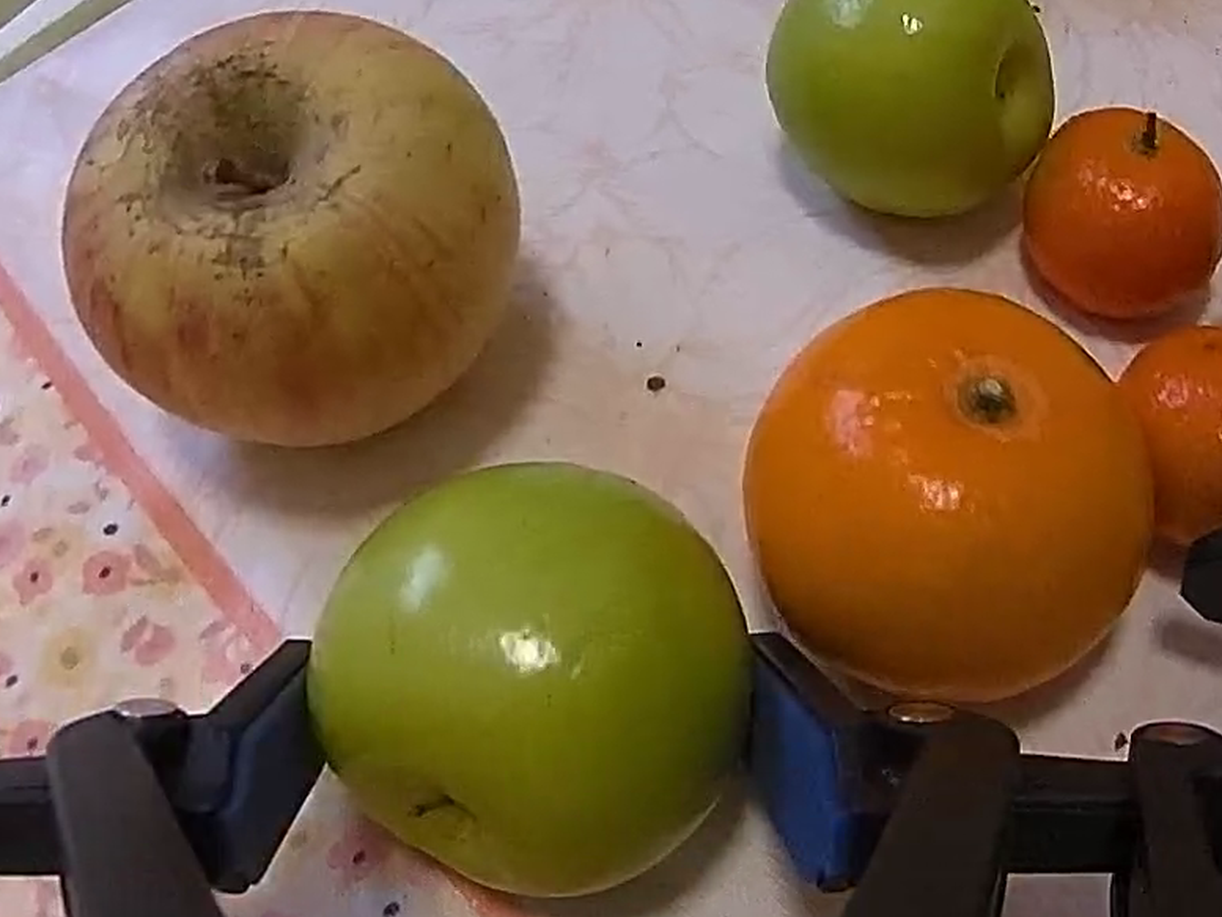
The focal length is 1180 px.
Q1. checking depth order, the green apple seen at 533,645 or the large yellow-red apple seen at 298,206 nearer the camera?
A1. The green apple

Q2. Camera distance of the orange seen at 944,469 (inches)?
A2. 5.3 in

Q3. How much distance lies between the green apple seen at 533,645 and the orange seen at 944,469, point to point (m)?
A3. 0.054 m

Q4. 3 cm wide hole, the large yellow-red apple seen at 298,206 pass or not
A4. Nope

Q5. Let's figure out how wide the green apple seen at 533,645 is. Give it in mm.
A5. 52 mm

